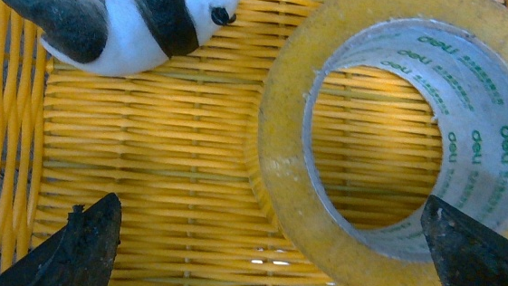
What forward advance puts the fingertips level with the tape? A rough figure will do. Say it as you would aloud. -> Five centimetres.
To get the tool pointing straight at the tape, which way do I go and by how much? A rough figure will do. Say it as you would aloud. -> Six centimetres to the right, four centimetres up.
